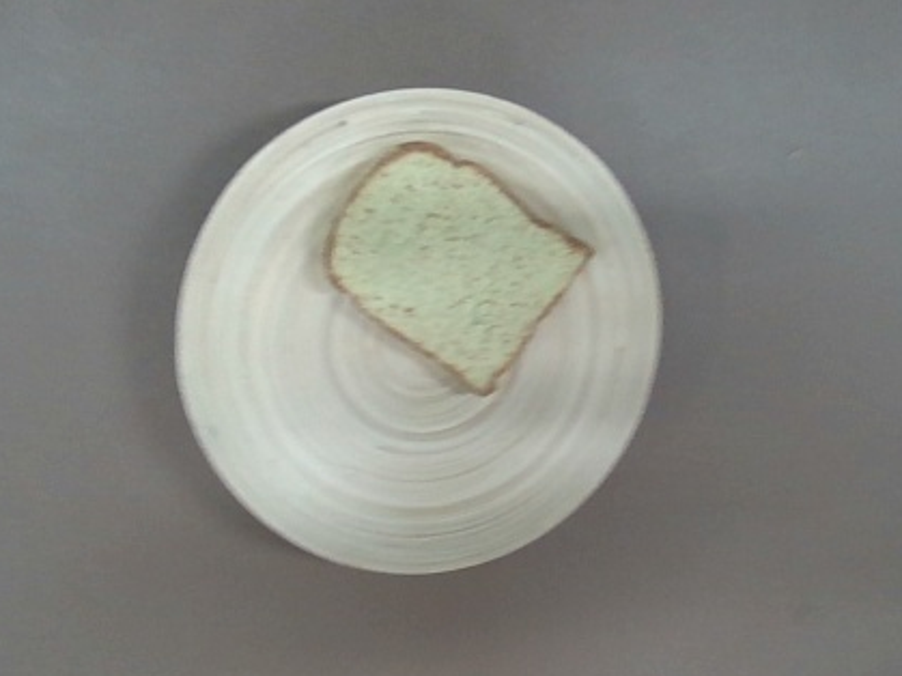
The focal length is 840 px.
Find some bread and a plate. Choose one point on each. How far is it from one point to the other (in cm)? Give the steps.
Bread: at (438, 250), depth ≈ 49.6 cm
Plate: at (336, 433), depth ≈ 54.0 cm
Offset across the image ≈ 12.7 cm
Depth offset = 54.0 - 49.6 = 4.4 cm
Straight-line distance = sqrt(offset across the image^2 + depth offset^2) = sqrt(12.7^2 + 4.4^2) = 13.4 cm
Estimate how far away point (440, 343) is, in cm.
52.3
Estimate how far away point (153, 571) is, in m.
0.556
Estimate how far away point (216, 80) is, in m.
0.475
